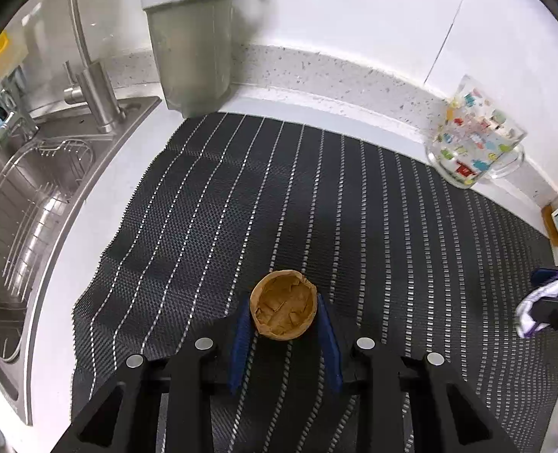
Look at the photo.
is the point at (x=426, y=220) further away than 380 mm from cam No
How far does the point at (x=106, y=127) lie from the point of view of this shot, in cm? 21.1 cm
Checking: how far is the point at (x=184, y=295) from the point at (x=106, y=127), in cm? 24.1 cm
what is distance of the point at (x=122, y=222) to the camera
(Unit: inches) 6.0 in
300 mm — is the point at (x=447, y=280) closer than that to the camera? Yes
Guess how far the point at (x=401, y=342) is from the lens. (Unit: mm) 126 mm
